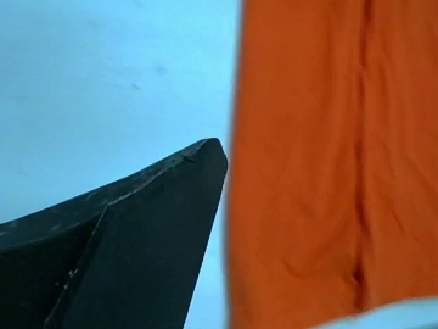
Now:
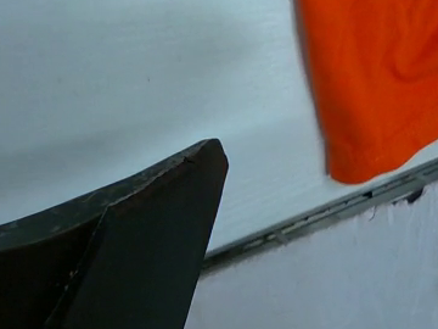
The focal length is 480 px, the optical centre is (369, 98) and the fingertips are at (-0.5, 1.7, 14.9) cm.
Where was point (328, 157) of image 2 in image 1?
[228, 326]
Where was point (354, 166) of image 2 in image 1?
out of view
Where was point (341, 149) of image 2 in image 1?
[239, 319]
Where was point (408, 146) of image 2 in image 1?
[292, 327]
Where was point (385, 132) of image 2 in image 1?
[274, 313]
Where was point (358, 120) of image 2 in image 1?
[252, 297]
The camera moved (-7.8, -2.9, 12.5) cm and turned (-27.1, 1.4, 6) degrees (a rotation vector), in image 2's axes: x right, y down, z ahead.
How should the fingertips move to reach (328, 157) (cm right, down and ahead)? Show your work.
Match in image 1: (228, 326)
Lens distortion: small
With the camera's turn undone = (228, 326) rotated by (27.1, -1.4, -6) degrees = (241, 97)
Shift in x = 241 − 328 = -87 px
Pixels from centre = 241 − 369 = -128 px
Depth = (focal length × move right − pixels from centre × move ahead) / shift = (480 × (-7.8) − (-128) × 12.5) / (-87) = (-3744 − (-1600)) / (-87) = -2144 / (-87) = 24.6 cm
Right of the camera = (x − centre x) × depth / focal length = (328 − 369) × 24.6 / 480 = -2.1 cm
Down from the camera = (y − centre y) × depth / focal length = (157 − 98) × 24.6 / 480 = 3.0 cm
Offset = (right, down, depth) − fingertips = (-2.1, 3.0, 24.6) − (-0.5, 1.7, 14.9) = (-1.6, 1.3, 9.7) cm
Between the fingers? no
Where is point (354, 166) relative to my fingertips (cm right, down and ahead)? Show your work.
Match in image 1: out of view, so can't triangulate
Depth by eye ≈ 23.8 cm
Right of the camera = (x − centre x) × depth / focal length = (354 − 369) × 23.8 / 480 = -0.7 cm
Down from the camera = (y − centre y) × depth / focal length = (166 − 98) × 23.8 / 480 = 3.4 cm
Offset = (right, down, depth) − fingertips = (-0.7, 3.4, 23.8) − (-0.5, 1.7, 14.9) = (-0.2, 1.7, 8.9) cm
Between the fingers? no
